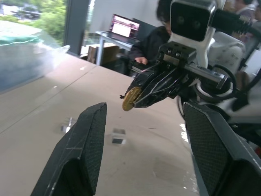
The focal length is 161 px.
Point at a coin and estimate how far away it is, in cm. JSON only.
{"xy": [131, 98], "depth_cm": 14.6}
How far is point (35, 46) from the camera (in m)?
0.427
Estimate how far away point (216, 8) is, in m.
0.159
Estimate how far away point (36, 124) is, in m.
0.327
